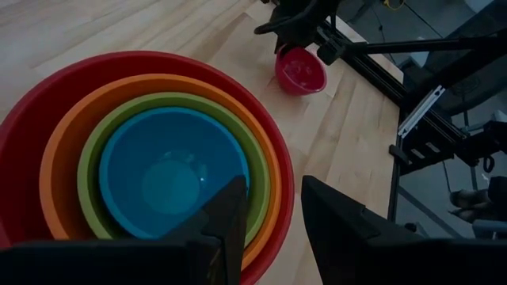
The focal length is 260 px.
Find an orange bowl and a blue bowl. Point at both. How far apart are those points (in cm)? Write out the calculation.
Orange bowl: at (64, 216), depth ≈ 20.1 cm
Blue bowl: at (173, 158), depth ≈ 32.4 cm
Difference in the image plane ≈ 6.2 cm
Depth difference = 32.4 - 20.1 = 12.3 cm
Distance = sqrt(difference in the image plane^2 + depth difference^2) = sqrt(6.2^2 + 12.3^2) = 13.8 cm
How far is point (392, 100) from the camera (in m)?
0.713
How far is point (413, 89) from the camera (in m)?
0.706
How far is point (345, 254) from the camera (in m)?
0.069
